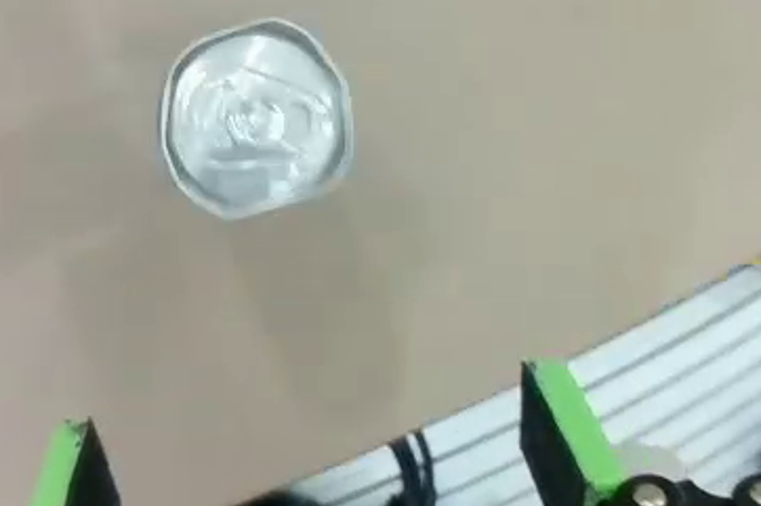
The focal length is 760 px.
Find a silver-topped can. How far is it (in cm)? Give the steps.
Pixel: (255, 112)
Endpoints: (162, 143), (347, 93)
Size in pixels = √((347 - 162)² + (143 - 93)²) = 192 px
Physical size ≈ 5.0 cm
Depth = focal length × physical size / size in pixels = 760 × 5.0 / 192 = 19.8 cm
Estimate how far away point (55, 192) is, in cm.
32.2
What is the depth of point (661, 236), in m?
0.362
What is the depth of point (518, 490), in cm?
51.5
